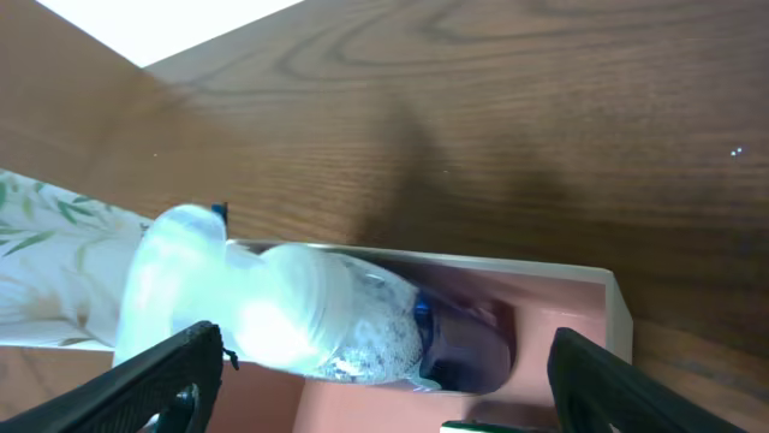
Input: tool tip to the bottle, distance please
Output: 24 millimetres.
